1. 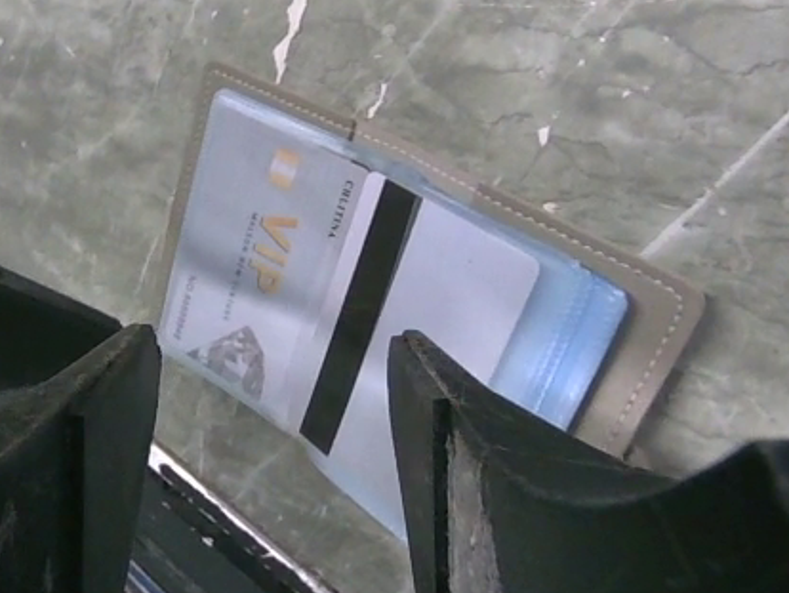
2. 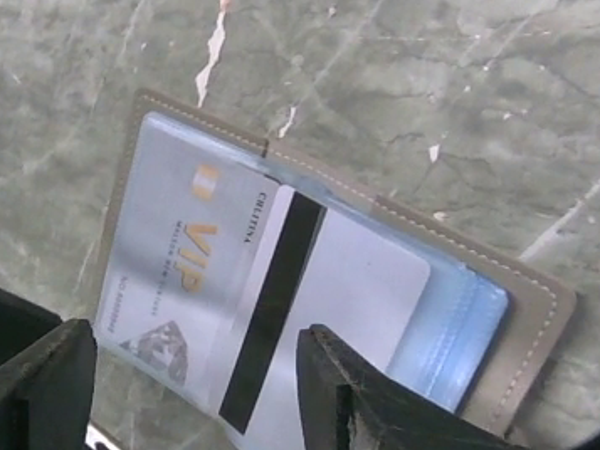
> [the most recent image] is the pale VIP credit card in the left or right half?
Left
